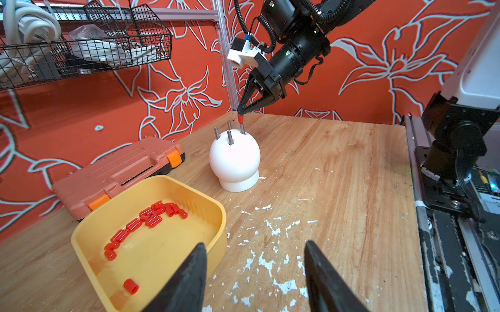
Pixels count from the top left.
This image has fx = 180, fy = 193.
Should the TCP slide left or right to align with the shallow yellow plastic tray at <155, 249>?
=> Left.
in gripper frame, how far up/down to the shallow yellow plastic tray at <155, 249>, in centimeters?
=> 19.6 centimeters down.
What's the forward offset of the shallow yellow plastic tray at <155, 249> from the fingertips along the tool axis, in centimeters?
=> ~13.9 centimeters.
